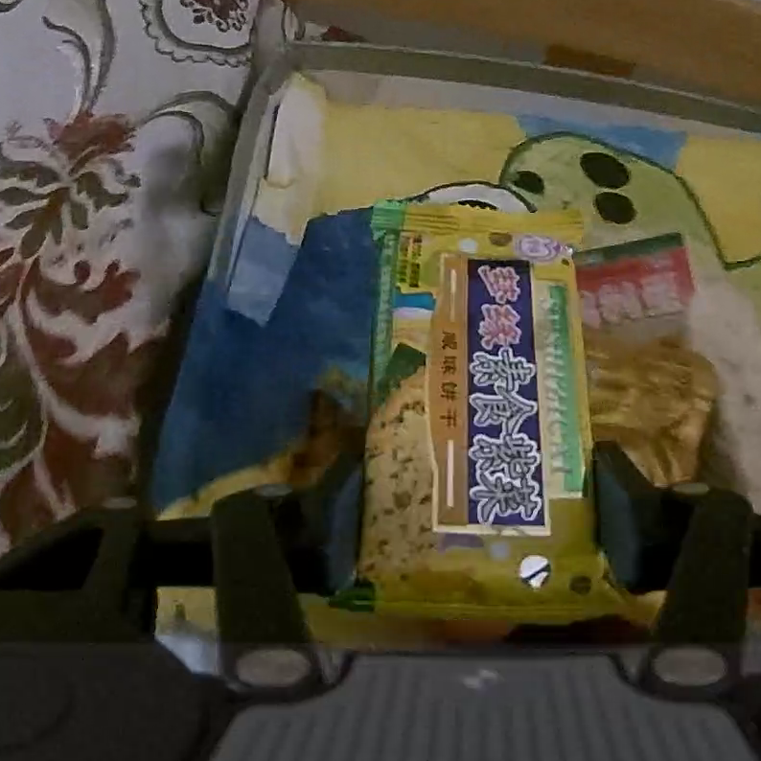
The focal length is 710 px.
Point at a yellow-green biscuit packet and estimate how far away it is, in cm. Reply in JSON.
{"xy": [478, 447], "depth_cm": 13.1}
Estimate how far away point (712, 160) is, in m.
0.340
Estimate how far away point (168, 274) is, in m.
0.205
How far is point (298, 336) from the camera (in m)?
0.236
